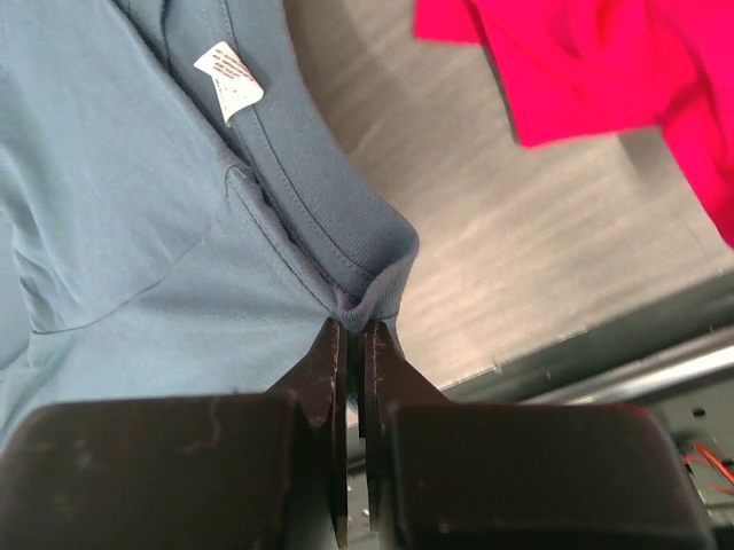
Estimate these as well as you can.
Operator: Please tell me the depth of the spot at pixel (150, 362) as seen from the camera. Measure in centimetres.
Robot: It's about 30.8 centimetres away.
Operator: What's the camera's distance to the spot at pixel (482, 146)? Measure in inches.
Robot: That's 8.5 inches.
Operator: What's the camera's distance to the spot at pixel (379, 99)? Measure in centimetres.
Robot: Roughly 21.6 centimetres from the viewpoint.
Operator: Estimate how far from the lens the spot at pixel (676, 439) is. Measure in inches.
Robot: It's roughly 9.9 inches from the lens.
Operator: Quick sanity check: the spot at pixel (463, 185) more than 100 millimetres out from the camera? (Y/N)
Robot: Y
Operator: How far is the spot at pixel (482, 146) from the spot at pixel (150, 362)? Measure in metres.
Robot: ~0.256 metres
